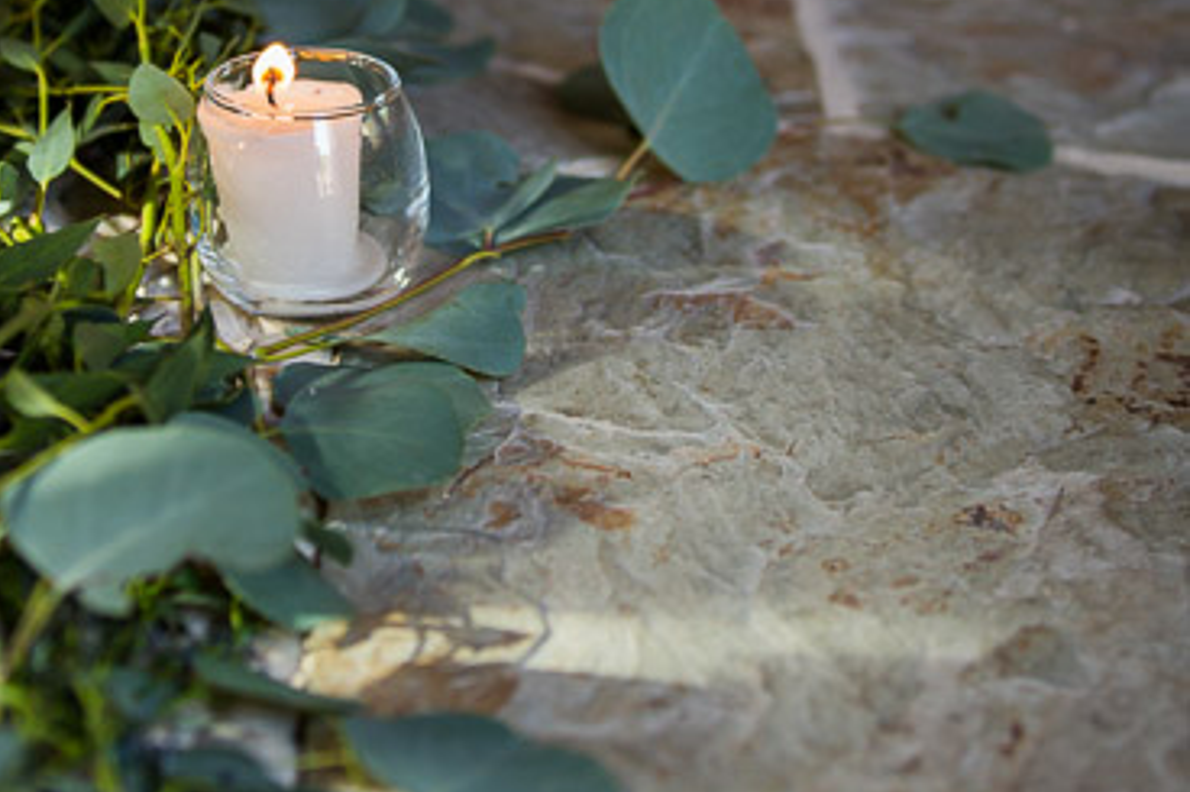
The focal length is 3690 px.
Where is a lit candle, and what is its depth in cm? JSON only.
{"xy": [289, 182], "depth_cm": 91.8}
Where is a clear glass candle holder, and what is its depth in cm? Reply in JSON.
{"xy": [308, 185], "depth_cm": 91.9}
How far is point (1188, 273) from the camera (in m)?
0.999
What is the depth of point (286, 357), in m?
0.911
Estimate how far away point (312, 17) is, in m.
1.028
